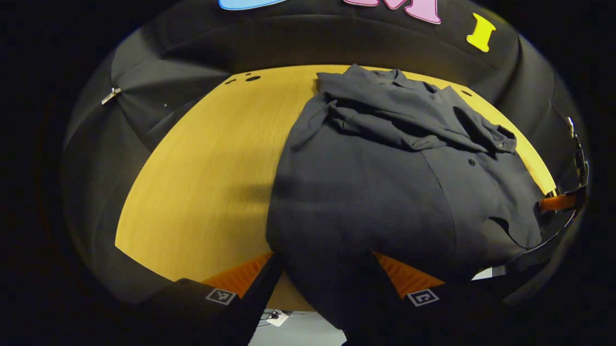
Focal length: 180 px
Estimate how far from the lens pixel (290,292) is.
11.6 centimeters from the camera.
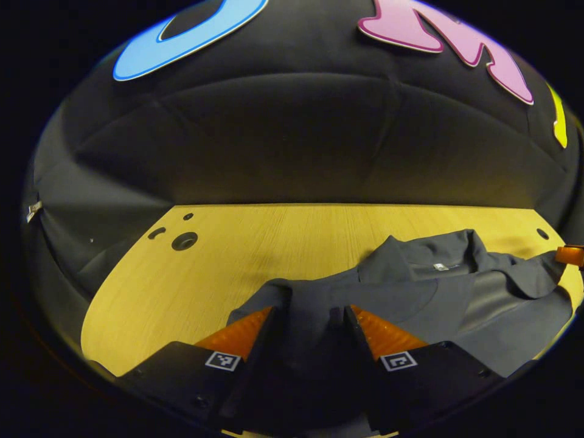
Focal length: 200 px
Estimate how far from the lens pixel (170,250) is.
29.8 centimeters from the camera.
